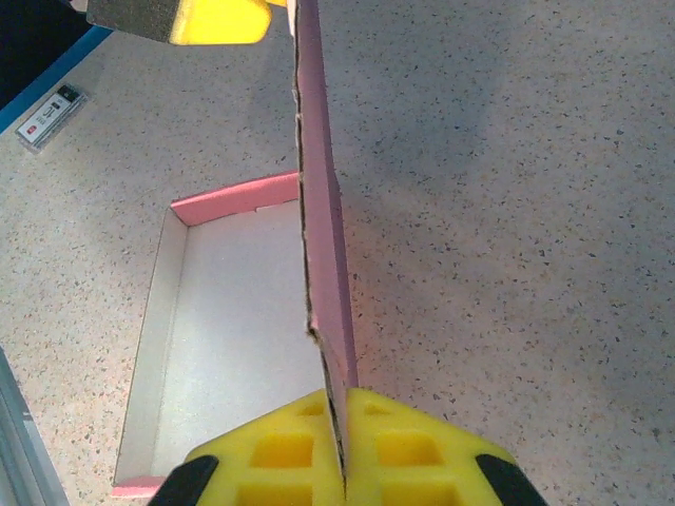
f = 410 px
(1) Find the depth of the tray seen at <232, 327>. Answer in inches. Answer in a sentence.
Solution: In camera coordinates, the tray seen at <232, 327> has a depth of 12.0 in.
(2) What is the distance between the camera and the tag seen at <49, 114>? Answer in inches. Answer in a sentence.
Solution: The tag seen at <49, 114> appears at a camera distance of 19.6 in.
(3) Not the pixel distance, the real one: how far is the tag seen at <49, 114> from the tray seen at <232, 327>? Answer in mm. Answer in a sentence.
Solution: The real-world distance between the tag seen at <49, 114> and the tray seen at <232, 327> is approximately 405 mm.
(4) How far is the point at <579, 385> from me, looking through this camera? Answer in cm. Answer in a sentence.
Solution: From the viewpoint of this photo, the point at <579, 385> is 22.8 cm away.
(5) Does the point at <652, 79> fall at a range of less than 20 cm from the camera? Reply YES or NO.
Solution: NO.
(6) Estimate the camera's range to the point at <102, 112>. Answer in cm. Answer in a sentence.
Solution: Seen from the camera, the point at <102, 112> lies at a depth of 48.4 cm.
